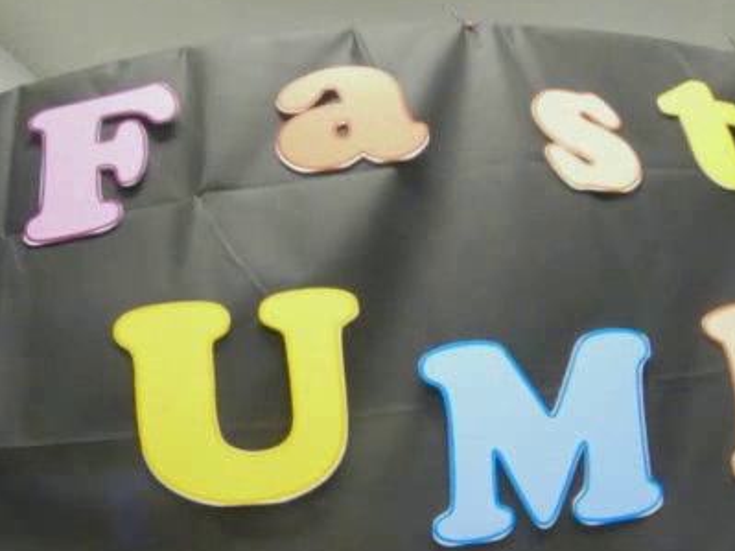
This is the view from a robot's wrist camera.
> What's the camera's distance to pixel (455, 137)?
It's 96.3 cm away.
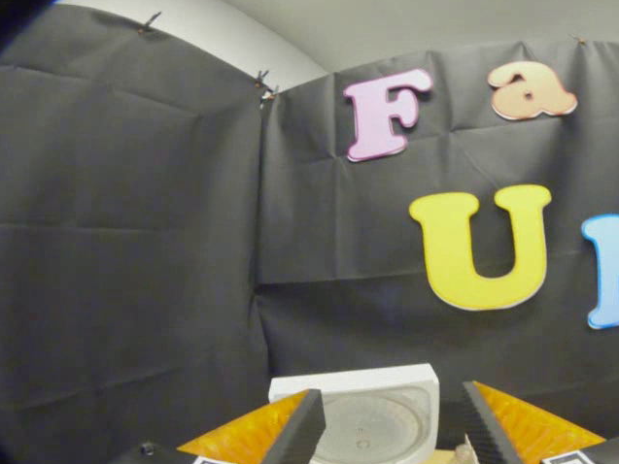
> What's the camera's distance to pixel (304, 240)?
It's 95.7 cm away.
